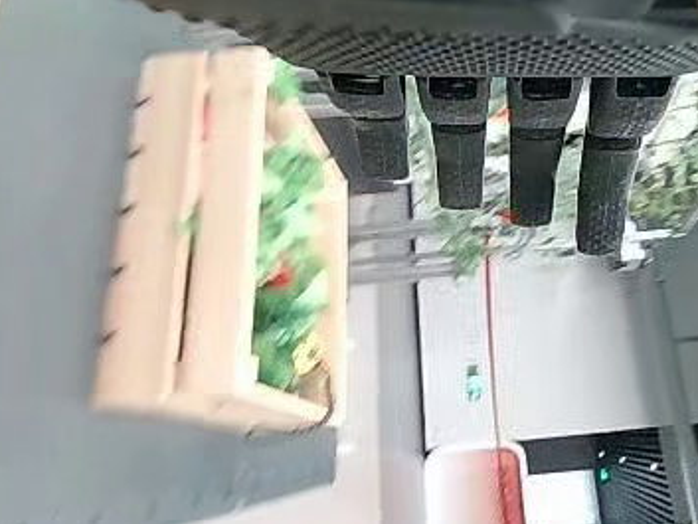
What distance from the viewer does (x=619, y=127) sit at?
0.124 meters

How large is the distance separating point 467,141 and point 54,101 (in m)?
0.547

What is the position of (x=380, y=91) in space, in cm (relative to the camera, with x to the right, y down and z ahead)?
(0.7, -3.5, 12.5)

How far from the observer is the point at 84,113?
2.087 feet

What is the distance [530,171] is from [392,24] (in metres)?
0.097

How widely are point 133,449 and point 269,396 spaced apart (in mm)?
131

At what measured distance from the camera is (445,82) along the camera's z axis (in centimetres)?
11.4

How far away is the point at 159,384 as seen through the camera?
1.942ft

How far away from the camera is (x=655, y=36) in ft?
0.228

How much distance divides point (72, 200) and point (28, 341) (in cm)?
13.3

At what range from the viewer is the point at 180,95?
70.7cm

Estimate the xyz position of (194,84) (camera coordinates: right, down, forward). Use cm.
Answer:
(-16.0, -19.5, 70.9)

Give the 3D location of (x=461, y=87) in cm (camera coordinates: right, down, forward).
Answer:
(2.3, -3.6, 12.0)

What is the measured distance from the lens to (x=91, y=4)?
0.668 meters

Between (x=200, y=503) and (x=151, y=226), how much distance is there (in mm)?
327

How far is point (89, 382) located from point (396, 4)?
0.606 metres

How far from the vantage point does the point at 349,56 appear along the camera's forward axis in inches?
3.41

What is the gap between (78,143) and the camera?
2.052ft
